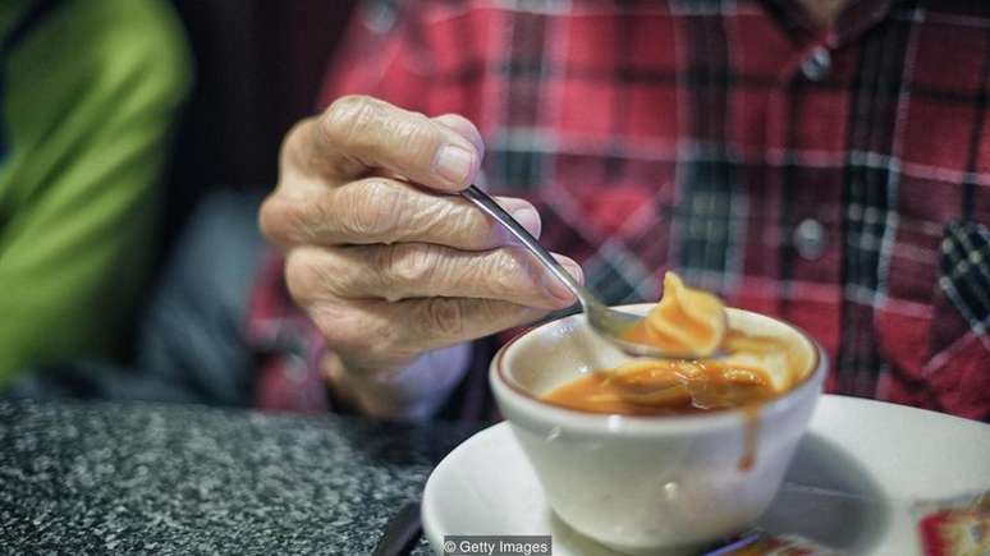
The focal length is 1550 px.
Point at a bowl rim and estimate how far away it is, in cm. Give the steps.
Pixel: (650, 421)
Endpoints: (496, 398), (819, 390)
Apparent span = sqrt((819 - 496)**2 + (398 - 390)**2) = 323 px
Real span ~ 10.0 cm
Depth = focal length * real span / apparent span = 1550 * 10.0 / 323 = 48.0 cm
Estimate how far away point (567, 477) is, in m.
0.500
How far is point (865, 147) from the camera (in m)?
0.709
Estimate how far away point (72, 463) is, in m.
0.640
